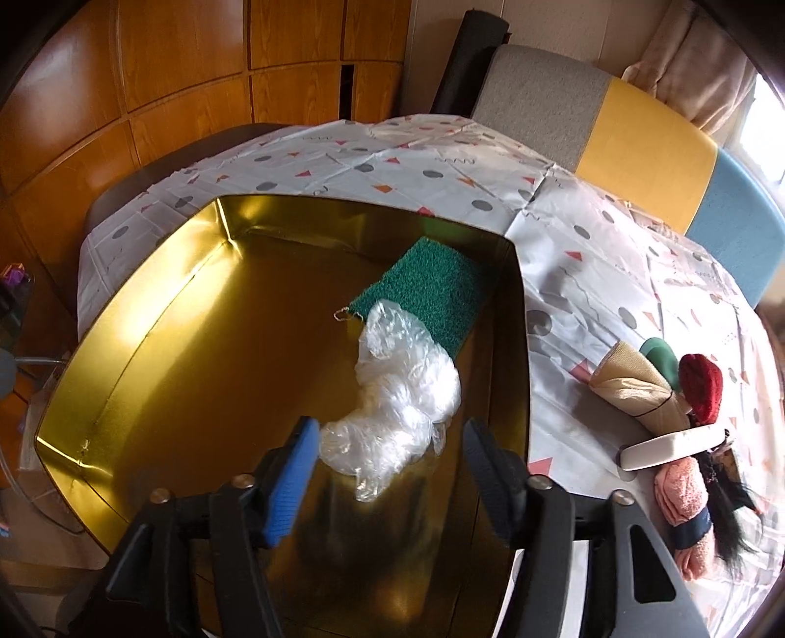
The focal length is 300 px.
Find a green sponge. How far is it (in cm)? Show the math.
Location: (432, 290)
Edge pixels: (384, 272), (476, 319)
Size in the image = sqrt((476 - 384)**2 + (319 - 272)**2) = 103 px
True size ~ 6.8 cm
Depth = focal length * true size / size in the image = 300 * 6.8 / 103 = 19.8 cm
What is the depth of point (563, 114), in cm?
56.8
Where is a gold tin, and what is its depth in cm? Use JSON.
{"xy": [147, 314], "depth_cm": 19.0}
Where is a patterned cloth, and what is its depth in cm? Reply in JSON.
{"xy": [589, 275], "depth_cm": 29.0}
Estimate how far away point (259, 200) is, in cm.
23.9
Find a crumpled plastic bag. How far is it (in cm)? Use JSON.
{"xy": [393, 393], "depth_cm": 13.2}
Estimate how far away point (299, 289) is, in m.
0.23
